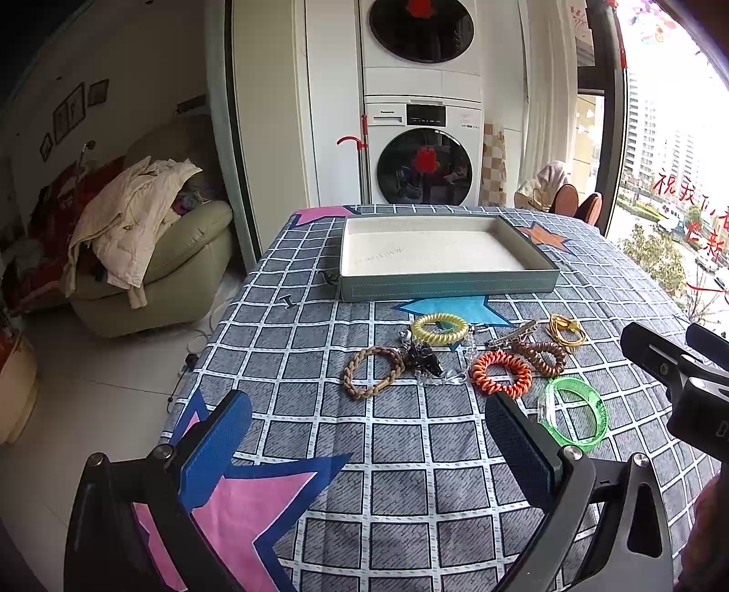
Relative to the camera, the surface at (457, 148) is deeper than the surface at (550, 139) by 256 millimetres.
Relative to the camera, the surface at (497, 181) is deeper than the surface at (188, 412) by 1119 millimetres.
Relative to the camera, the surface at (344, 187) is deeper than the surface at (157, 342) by 299 millimetres.
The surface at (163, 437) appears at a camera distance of 182 millimetres.
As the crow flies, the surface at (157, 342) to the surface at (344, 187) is 1211 millimetres.
